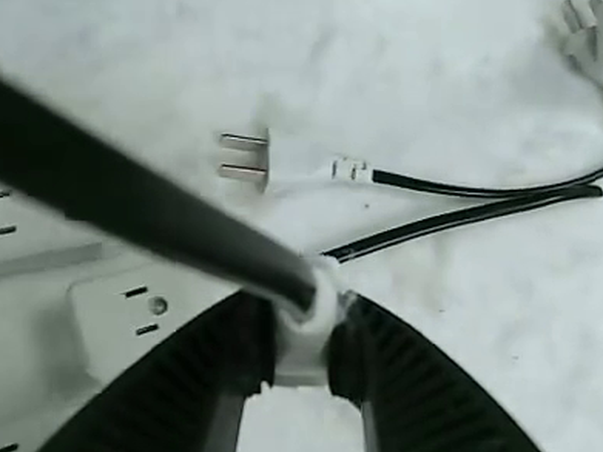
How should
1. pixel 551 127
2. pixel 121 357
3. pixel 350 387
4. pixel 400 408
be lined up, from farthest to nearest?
pixel 551 127, pixel 121 357, pixel 350 387, pixel 400 408

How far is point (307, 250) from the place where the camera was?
0.786 ft

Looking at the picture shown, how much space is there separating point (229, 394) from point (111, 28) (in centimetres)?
19.7

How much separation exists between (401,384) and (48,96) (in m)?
0.20

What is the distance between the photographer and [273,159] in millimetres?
243

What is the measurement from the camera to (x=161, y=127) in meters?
0.25

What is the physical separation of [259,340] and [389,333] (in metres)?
0.02

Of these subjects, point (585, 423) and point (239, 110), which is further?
point (239, 110)

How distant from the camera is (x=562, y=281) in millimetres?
239

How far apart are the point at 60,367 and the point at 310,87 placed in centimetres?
13.0

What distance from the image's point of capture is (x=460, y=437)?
9.4cm

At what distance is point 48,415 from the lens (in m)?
0.22

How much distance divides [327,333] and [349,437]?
10.7 cm

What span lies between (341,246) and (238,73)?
0.08 meters

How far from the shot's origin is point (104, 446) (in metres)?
0.09

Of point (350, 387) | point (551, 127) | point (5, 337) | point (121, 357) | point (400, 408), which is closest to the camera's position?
point (400, 408)

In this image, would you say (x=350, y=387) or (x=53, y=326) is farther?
(x=53, y=326)

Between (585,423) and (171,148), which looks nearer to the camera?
(585,423)

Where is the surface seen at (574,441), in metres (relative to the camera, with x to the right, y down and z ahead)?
(0.088, 0.070, 0.222)

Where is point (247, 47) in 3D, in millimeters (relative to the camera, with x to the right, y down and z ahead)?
(-20, -68, 265)

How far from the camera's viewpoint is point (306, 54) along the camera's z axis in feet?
0.87

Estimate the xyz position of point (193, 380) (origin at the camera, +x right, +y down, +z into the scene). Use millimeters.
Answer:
(-16, 23, 107)

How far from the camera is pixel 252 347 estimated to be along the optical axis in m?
0.12
